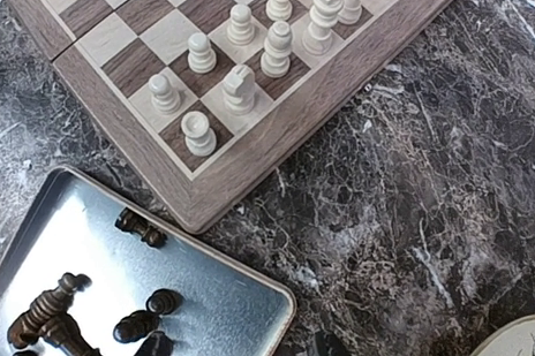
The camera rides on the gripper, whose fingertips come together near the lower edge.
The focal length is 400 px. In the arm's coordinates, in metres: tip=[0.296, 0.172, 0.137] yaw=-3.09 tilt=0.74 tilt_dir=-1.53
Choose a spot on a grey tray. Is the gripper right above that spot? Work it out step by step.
Grey tray: at (231, 322)
Spot straight below the gripper: (240, 303)
Offset right in the image ≈ -0.006 m
Offset up in the image ≈ -0.011 m
Image right, in the arm's axes = (cos(yaw), sin(yaw)) = (cos(-3.09), sin(-3.09)) = (-0.999, -0.052)
Image up, in the arm's axes = (-sin(yaw), cos(yaw)) = (0.052, -0.999)
Move = offset right × image right + offset up × image up = -0.006 × (-0.999, -0.052) + (-0.011) × (0.052, -0.999) = (0.005, 0.011) m
Target = tip + move = (0.296, 0.172) + (0.005, 0.011) = (0.301, 0.183) m
Distance to move = √(0.005² + 0.011²) = 0.012 m
Lined up (within 0.02 m)? 0.012 < 0.02, so yes
